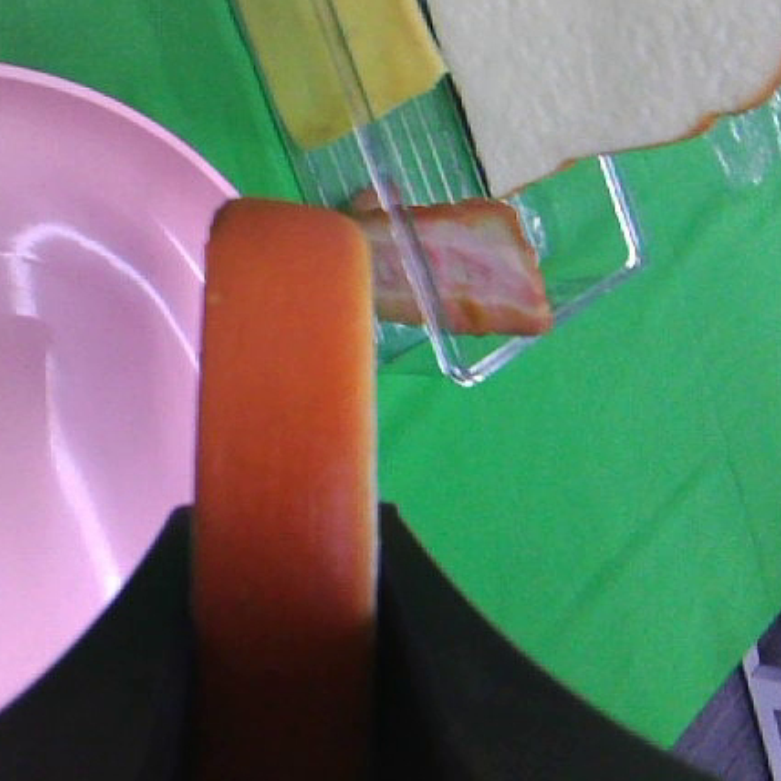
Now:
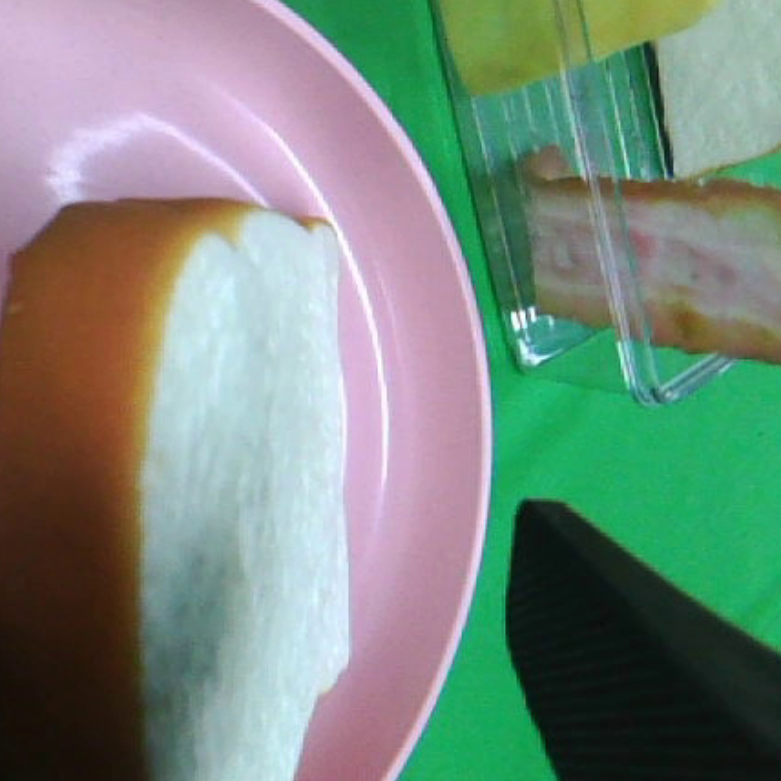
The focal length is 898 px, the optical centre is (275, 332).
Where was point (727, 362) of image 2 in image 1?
[528, 340]
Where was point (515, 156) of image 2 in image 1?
[348, 194]
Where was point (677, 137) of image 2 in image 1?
[488, 164]
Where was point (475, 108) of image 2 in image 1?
[305, 160]
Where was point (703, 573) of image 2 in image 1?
[563, 524]
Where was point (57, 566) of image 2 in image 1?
moved
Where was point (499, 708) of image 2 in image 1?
hidden
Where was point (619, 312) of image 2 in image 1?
[426, 311]
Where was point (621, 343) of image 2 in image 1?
[432, 336]
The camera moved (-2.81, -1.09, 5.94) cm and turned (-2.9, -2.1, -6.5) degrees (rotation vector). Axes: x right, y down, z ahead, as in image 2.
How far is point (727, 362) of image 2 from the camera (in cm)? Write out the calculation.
Same point in image 1: (528, 340)
Lens distortion: small
With the camera's turn undone = (528, 340) rotated by (2.9, 2.1, 6.5) degrees = (564, 325)
Shift in x = 564 - 727 = -163 px
Pixels from centre = 564 - 275 = 289 px
Depth = (focal length * move right - pixels from centre * move ahead) / shift = (898 * (-2.81) - 289 * 5.94) / (-163) = (-2523.38 - 1716.66) / (-163) = -4240.04 / (-163) = 26.0 cm
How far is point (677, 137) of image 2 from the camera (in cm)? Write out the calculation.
Same point in image 1: (488, 164)
Lens distortion: small
With the camera's turn undone = (488, 164) rotated by (2.9, 2.1, 6.5) degrees = (546, 142)
Shift in x = 546 - 677 = -131 px
Pixels from centre = 546 - 275 = 271 px
Depth = (focal length * move right - pixels from centre * move ahead) / shift = (898 * (-2.81) - 271 * 5.94) / (-131) = (-2523.38 - 1609.74) / (-131) = -4133.12 / (-131) = 31.6 cm
